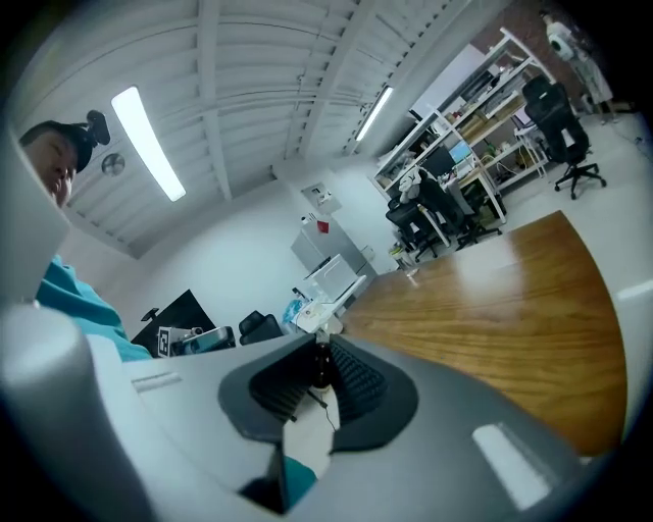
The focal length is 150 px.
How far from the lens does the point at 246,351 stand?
69 millimetres

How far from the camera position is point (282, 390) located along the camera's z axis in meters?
0.066

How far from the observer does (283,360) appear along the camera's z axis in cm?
6.8

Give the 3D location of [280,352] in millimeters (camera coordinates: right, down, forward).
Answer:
(-23, 49, 73)

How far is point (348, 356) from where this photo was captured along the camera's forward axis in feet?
0.259

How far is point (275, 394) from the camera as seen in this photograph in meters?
0.061

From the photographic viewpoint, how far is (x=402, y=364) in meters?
0.060

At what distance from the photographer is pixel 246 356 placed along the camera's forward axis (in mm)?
64

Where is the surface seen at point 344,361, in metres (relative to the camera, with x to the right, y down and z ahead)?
(0.012, 0.063, 0.084)

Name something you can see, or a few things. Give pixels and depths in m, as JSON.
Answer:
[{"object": "thin dark spoon handle", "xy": [320, 370], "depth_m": 0.096}]

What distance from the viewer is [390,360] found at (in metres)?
0.066

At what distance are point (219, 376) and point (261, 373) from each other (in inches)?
0.68

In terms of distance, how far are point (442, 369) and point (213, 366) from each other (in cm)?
10.1
